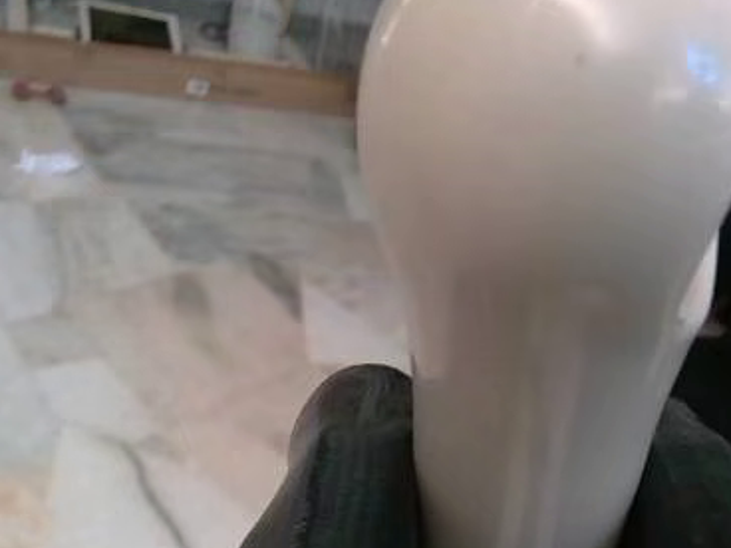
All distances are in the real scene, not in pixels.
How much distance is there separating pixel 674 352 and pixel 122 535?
1022 millimetres

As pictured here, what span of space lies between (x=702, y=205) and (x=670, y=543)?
27mm

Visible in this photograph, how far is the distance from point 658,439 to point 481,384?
0.073ft

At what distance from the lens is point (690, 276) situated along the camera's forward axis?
0.059 meters

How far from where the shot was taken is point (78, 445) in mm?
1090

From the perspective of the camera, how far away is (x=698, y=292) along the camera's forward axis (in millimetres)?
61

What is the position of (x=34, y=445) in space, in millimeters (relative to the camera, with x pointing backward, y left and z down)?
(-1074, 426, 224)

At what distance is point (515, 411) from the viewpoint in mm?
61

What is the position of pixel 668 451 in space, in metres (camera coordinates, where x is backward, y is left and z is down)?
(-0.070, -0.028, 0.016)

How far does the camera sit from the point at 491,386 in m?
0.061

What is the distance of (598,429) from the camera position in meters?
0.062

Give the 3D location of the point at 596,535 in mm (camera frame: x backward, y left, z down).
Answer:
(-68, -20, 23)

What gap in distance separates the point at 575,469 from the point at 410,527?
16 millimetres

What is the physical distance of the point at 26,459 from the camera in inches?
41.43

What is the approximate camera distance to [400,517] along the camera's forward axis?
69 mm

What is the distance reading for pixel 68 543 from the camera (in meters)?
0.959
